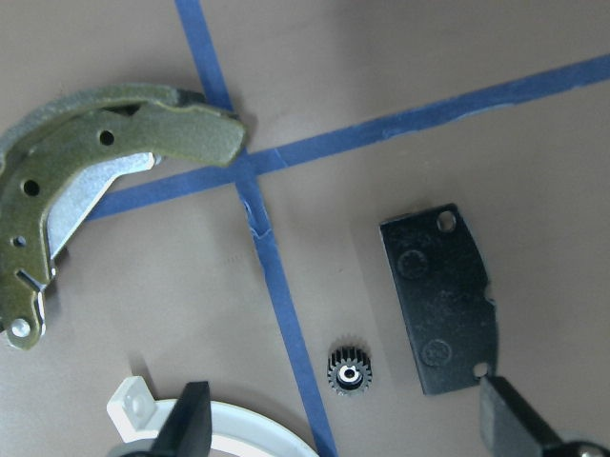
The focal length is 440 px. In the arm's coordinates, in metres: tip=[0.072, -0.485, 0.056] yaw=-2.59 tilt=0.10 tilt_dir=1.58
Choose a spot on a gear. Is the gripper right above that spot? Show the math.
Gear: at (350, 373)
Where the gripper would land: (339, 322)
Gap right in the picture ≈ 0.005 m
Gap up in the picture ≈ -0.024 m
Picture right, in the arm's axes = (cos(yaw), sin(yaw)) = (cos(-2.59), sin(-2.59)) = (-0.852, -0.524)
Picture up, in the arm's axes = (-sin(yaw), cos(yaw)) = (0.524, -0.852)
Move = gap right × picture right + gap up × picture up = 0.005 × (-0.852, -0.524) + (-0.024) × (0.524, -0.852) = (-0.017, 0.018) m
Goal = tip + move = (0.072, -0.485) + (-0.017, 0.018) = (0.055, -0.467) m
Distance to move = √((-0.017)² + 0.018²) = 0.025 m
Lined up (within 0.02 m)? 0.025 ≥ 0.02, so no
